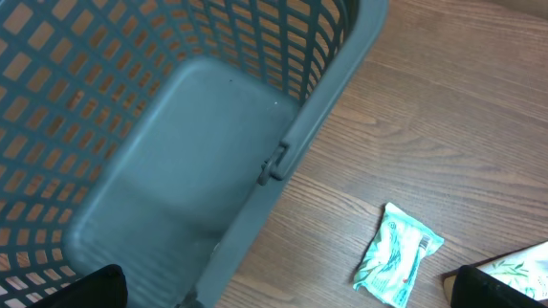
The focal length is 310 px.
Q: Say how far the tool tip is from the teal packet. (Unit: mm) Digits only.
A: 352
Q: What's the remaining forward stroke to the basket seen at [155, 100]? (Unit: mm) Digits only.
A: 396
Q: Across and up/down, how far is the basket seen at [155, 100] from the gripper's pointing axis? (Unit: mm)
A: left: 194, then down: 35
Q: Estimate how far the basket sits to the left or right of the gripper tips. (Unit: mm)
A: left: 194
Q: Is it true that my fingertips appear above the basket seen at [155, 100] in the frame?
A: no
